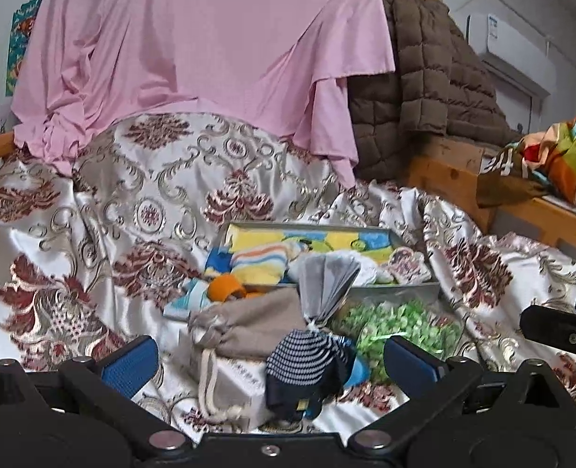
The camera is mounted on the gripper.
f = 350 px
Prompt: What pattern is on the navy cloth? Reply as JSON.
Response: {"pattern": "stripes"}

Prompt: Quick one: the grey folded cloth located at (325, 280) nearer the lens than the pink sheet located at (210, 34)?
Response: yes

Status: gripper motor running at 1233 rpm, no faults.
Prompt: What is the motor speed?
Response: 1233 rpm

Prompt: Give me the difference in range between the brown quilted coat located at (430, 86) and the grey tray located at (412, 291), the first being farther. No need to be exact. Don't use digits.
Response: thirty-three centimetres

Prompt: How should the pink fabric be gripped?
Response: Pinch a loose fold and lift gently.

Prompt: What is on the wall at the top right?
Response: It is a white air conditioner unit.

